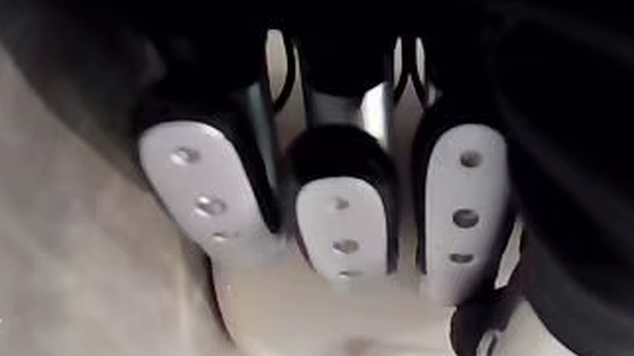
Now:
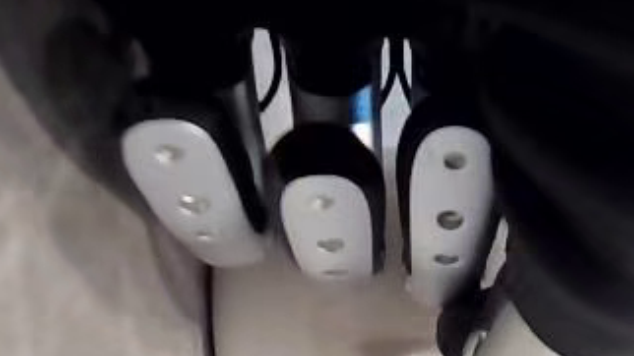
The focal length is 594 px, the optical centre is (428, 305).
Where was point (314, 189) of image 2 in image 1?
moved
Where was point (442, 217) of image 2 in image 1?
moved
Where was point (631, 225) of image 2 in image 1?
on the gripper
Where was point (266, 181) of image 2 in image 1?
on the gripper
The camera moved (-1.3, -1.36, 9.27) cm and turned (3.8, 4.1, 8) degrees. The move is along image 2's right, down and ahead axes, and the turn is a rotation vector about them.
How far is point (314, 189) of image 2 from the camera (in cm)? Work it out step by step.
Match in image 1: it moved, so can't triangulate
Depth ≈ 9.6 cm
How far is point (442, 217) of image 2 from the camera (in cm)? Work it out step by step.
Match in image 1: it moved, so can't triangulate
Depth ≈ 9.5 cm
